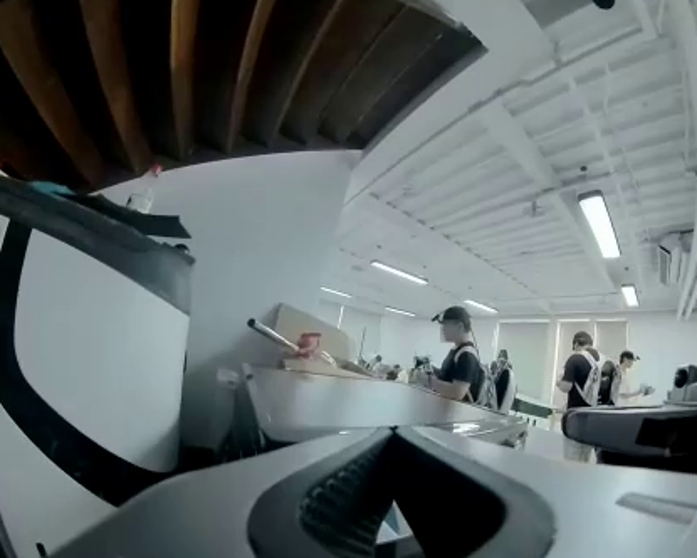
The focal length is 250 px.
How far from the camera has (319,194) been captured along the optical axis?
1970 mm

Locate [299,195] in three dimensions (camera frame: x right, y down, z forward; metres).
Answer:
(-0.365, -0.612, 1.870)

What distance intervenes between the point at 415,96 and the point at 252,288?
65.83 inches

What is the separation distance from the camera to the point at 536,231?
2.593 m

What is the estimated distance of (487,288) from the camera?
4643 mm

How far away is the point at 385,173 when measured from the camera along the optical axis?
2164 millimetres

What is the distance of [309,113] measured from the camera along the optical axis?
5.012 ft

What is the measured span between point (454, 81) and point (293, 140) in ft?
3.759

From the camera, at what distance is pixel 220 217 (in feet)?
5.185

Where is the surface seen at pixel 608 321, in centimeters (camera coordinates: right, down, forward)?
(547.4, 79.0, 364.0)

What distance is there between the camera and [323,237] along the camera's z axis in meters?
1.979

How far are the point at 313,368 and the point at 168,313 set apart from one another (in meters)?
0.725

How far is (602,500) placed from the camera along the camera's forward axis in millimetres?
29

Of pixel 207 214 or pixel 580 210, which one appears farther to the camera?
pixel 580 210

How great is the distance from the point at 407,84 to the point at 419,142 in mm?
413

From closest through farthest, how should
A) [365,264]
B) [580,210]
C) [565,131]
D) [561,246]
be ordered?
[565,131] < [580,210] < [561,246] < [365,264]

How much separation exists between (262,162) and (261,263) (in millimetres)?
702

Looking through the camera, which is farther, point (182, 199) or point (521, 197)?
point (521, 197)

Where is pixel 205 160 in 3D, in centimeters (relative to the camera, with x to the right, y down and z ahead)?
(-91.8, -75.5, 150.6)

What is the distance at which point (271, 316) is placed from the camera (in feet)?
5.674

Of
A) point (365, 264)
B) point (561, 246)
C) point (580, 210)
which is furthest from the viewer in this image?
point (365, 264)

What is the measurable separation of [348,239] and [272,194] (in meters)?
2.542
